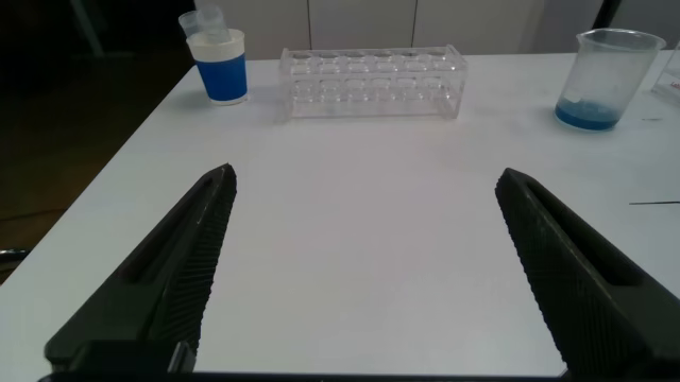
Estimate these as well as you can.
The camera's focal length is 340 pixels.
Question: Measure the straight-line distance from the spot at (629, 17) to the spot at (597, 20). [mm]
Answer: approx. 313 mm

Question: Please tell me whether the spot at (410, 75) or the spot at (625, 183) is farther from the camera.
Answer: the spot at (410, 75)

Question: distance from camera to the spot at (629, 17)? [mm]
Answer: approx. 1401 mm

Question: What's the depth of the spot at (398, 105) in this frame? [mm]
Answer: approx. 467 mm

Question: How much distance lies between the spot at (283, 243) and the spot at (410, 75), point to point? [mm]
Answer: approx. 277 mm

